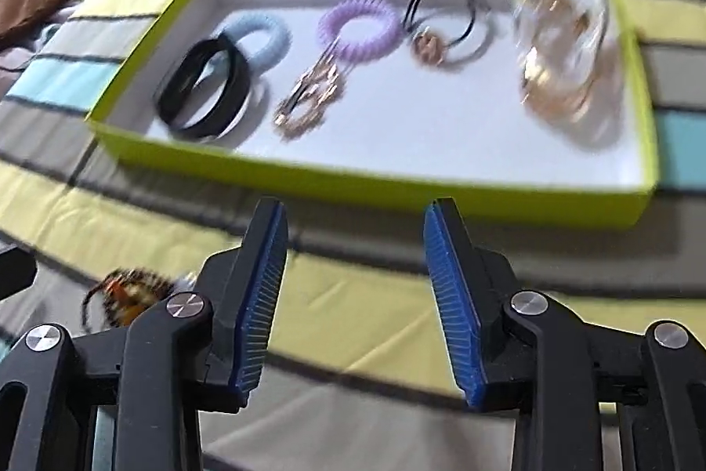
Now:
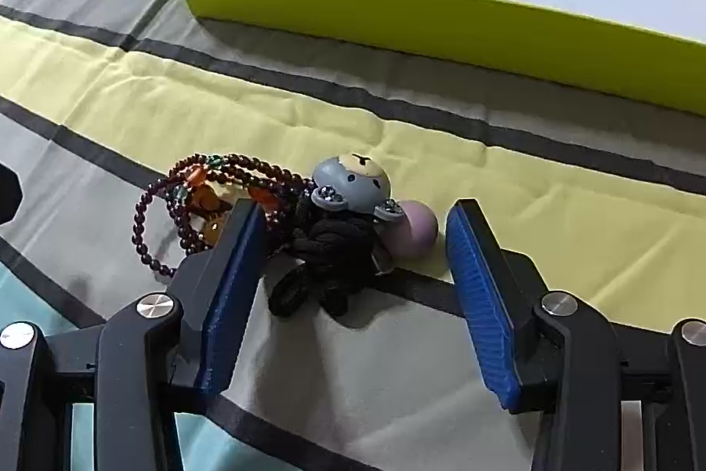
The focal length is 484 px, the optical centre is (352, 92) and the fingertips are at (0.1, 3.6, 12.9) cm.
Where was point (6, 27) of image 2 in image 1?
out of view
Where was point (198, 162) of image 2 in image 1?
[118, 274]
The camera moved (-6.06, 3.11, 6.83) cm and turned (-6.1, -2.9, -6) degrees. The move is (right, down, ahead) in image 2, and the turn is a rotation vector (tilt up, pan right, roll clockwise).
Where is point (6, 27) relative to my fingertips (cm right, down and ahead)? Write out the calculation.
Same point in image 1: out of view, so can't triangulate
Estimated depth ≈ 23.0 cm
Right of the camera ≈ -20.4 cm
Down from the camera ≈ -3.9 cm
Offset = (right, down, depth) - fingertips = (-20.4, -3.9, 23.0) - (0.1, 3.6, 12.9) = (-20.5, -7.5, 10.1) cm
Between the fingers? no
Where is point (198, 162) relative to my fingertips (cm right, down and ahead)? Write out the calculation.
Same point in image 1: (118, 274)
Lens distortion: too large to triangulate
Estimated depth ≈ 13.4 cm
Right of the camera = (x - centre x) · depth / focal length = (198 - 352) · 13.4 / 484 = -4.3 cm
Down from the camera = (y - centre y) · depth / focal length = (162 - 92) · 13.4 / 484 = 1.9 cm
Offset = (right, down, depth) - fingertips = (-4.3, 1.9, 13.4) - (0.1, 3.6, 12.9) = (-4.4, -1.7, 0.5) cm
Between the fingers? maybe
